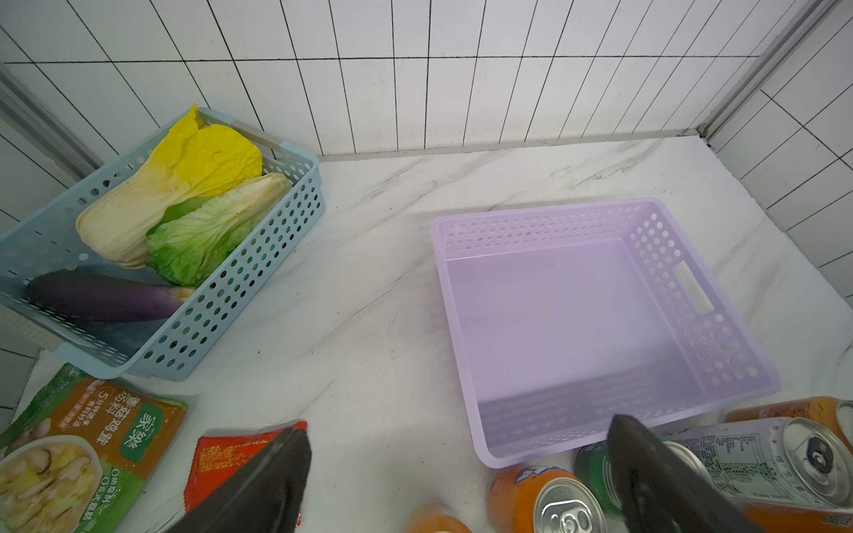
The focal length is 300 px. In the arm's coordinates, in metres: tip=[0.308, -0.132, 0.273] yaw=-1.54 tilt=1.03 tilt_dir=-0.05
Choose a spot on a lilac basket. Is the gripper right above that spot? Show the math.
Lilac basket: pixel (545, 212)
Where the gripper would land: (408, 456)
Gap right in the picture ~ 0.162 m
Gap up in the picture ~ 0.259 m
Picture right, in the arm's axes = (cos(yaw), sin(yaw)) = (cos(-1.54), sin(-1.54)) = (0.031, -1.000)
Picture up, in the arm's axes = (-sin(yaw), cos(yaw)) = (1.000, 0.031)
Move = gap right * picture right + gap up * picture up = 0.162 * (0.031, -1.000) + 0.259 * (1.000, 0.031) = (0.264, -0.154) m
New position = tip + move = (0.308, -0.132) + (0.264, -0.154) = (0.572, -0.286) m
Distance to move = sqrt(0.264**2 + (-0.154)**2) = 0.306 m
Lined up (within 0.02 m)? 0.306 >= 0.02, so no
